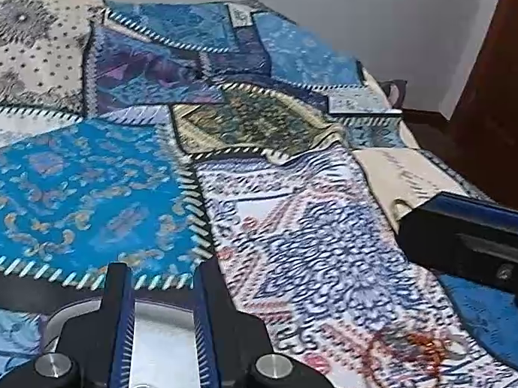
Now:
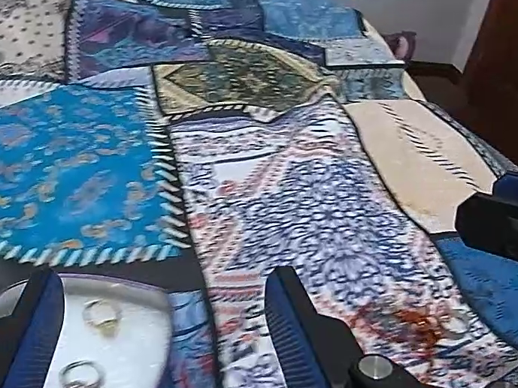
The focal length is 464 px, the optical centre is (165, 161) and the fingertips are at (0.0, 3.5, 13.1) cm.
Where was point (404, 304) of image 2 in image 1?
[413, 329]
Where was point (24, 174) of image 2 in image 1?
[60, 202]
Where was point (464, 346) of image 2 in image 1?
[466, 365]
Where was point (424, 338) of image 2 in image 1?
[431, 358]
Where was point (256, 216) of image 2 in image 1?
[279, 250]
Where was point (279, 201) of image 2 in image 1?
[300, 238]
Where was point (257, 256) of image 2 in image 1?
[284, 285]
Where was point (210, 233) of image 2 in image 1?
[237, 264]
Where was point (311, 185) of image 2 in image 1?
[329, 224]
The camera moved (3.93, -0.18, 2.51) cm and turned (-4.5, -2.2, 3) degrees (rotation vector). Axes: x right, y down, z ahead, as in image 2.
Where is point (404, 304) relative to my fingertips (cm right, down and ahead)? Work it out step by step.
Match in image 1: (413, 329)
Lens distortion: too large to triangulate
Depth ~ 23.4 cm
Right of the camera ~ 13.8 cm
Down from the camera ~ 8.3 cm
From the fingertips = (right, down, depth) - fingertips = (13.8, 8.3, 23.4) - (0.0, 3.5, 13.1) = (13.8, 4.8, 10.3) cm
Between the fingers? no
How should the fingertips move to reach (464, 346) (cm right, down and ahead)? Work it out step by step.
Match in image 1: (466, 365)
Lens distortion: too large to triangulate
Depth ~ 20.4 cm
Right of the camera ~ 16.7 cm
Down from the camera ~ 10.3 cm
From the fingertips = (right, down, depth) - fingertips = (16.7, 10.3, 20.4) - (0.0, 3.5, 13.1) = (16.7, 6.8, 7.3) cm
Between the fingers? no
